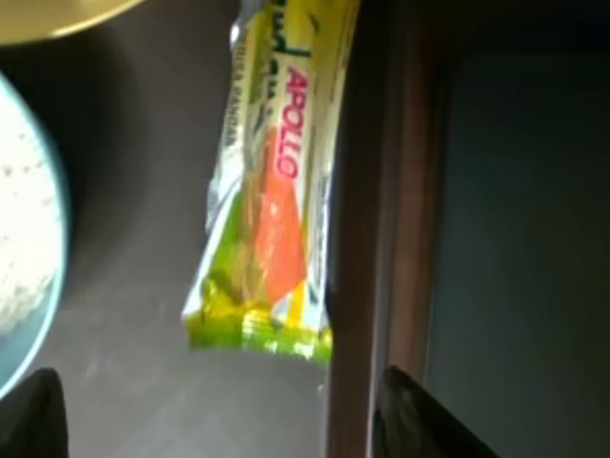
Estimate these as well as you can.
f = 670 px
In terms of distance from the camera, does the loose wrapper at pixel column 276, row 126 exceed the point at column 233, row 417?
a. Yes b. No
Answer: b
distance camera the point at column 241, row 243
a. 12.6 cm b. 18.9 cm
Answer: b
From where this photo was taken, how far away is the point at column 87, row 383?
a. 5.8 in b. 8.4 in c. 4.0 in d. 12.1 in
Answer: b
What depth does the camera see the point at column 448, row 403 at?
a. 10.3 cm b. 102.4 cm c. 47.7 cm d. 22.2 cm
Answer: d
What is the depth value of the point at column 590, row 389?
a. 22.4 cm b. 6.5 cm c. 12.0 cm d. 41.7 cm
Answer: a
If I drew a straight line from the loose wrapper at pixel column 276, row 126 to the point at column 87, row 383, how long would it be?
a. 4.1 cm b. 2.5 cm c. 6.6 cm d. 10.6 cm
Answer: d
